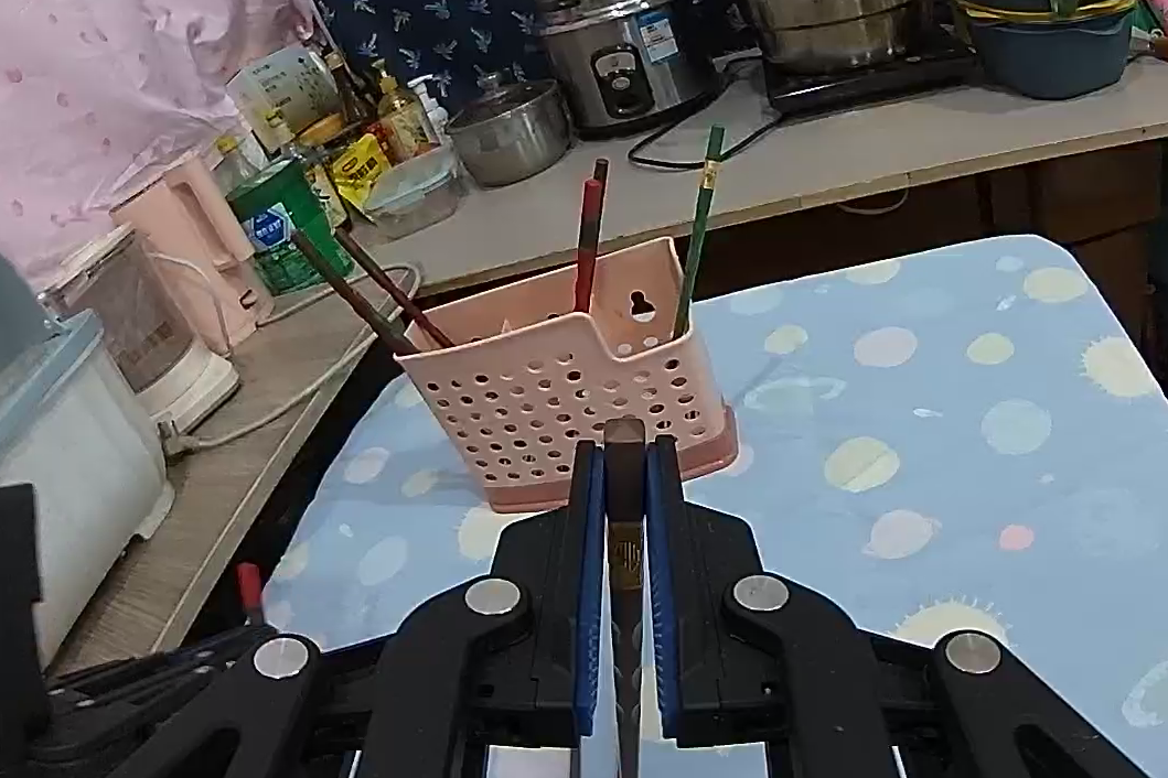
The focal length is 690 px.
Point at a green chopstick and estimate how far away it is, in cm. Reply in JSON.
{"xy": [718, 132], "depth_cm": 39.4}
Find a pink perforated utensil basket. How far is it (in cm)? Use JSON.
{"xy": [534, 377], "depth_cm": 40.6}
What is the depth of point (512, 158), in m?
0.979
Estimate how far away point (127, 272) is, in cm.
62.6
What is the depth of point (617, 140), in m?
1.000
